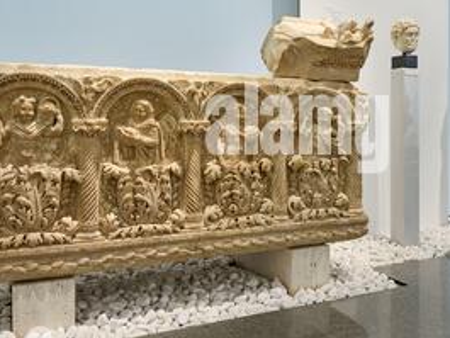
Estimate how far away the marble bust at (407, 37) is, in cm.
425.0
